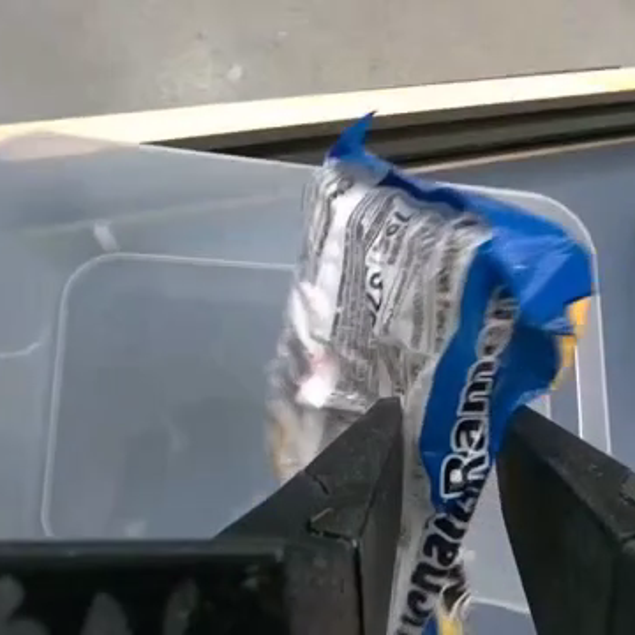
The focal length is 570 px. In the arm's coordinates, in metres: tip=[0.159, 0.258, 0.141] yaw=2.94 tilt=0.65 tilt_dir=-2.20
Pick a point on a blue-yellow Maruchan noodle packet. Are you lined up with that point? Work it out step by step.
Blue-yellow Maruchan noodle packet: pixel (429, 284)
Spot straight below the gripper: (451, 422)
Gap right in the image ≈ -0.008 m
Gap up in the image ≈ 0.024 m
Image right, in the arm's axes = (cos(yaw), sin(yaw)) = (cos(2.94), sin(2.94)) = (-0.980, 0.200)
Image up, in the arm's axes = (-sin(yaw), cos(yaw)) = (-0.200, -0.980)
Move = gap right × image right + gap up × image up = -0.008 × (-0.980, 0.200) + 0.024 × (-0.200, -0.980) = (0.003, -0.025) m
New position = tip + move = (0.159, 0.258) + (0.003, -0.025) = (0.162, 0.233) m
Distance to move = √(0.003² + (-0.025)²) = 0.025 m
Lined up (within 0.02 m)? 0.025 ≥ 0.02, so no
